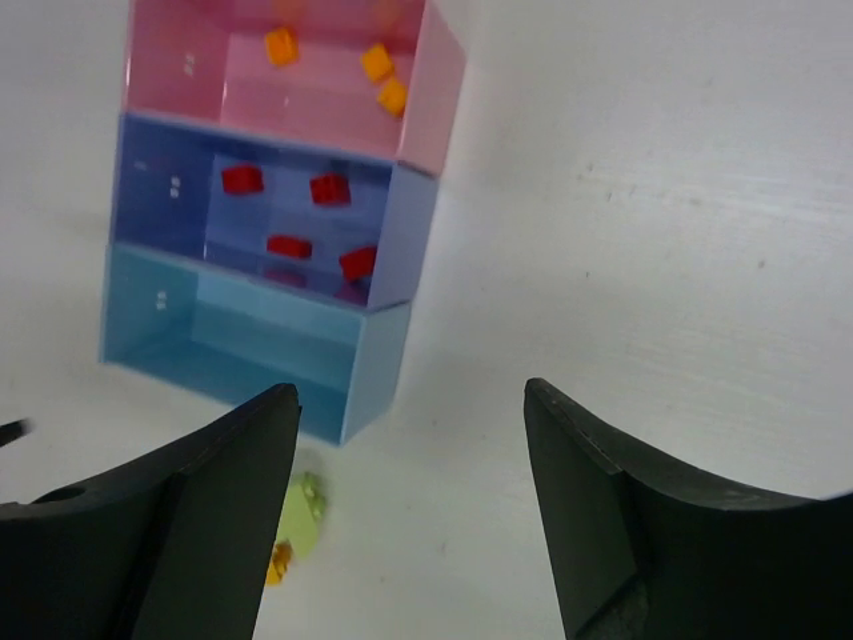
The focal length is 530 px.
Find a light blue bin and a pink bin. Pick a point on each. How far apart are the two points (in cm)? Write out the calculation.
Light blue bin: pixel (220, 334), depth ~ 37.4 cm
Pink bin: pixel (200, 67), depth ~ 32.3 cm
Gap in the image plane ~ 16.6 cm
Depth gap = 37.4 - 32.3 = 5.1 cm
Straight-line distance = sqrt(gap in the image plane**2 + depth gap**2) = sqrt(16.6**2 + 5.1**2) = 17.4 cm
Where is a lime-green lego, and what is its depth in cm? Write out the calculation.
Position in the image: (303, 512)
Edges: (293, 554), (312, 474)
Size in the image = sqrt((312 - 293)**2 + (554 - 474)**2) = 82 px
Real size ~ 5.2 cm
Depth = focal length * real size / size in the image = 530 * 5.2 / 82 = 33.6 cm
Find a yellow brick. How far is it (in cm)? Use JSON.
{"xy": [377, 63], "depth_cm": 30.2}
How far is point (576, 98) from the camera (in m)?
0.285
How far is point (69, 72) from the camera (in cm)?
38.5
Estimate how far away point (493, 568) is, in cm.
33.9
